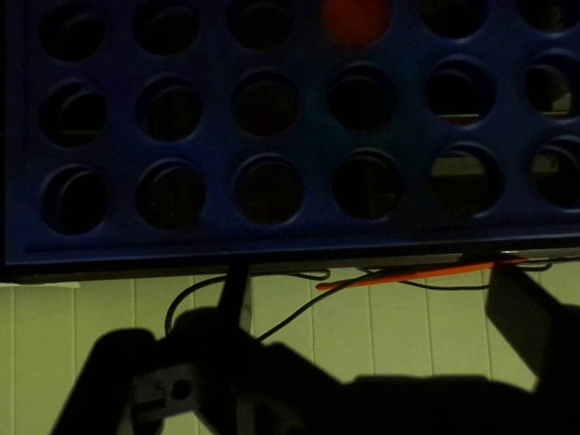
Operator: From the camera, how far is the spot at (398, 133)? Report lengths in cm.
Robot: The depth is 16 cm.
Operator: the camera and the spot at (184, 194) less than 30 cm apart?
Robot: Yes.
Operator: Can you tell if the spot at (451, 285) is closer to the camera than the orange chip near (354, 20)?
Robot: No.
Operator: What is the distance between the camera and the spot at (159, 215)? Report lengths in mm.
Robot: Close to 165 mm.
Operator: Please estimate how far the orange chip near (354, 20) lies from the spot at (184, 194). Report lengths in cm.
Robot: Around 9 cm.
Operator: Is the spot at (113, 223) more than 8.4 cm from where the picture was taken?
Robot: Yes.
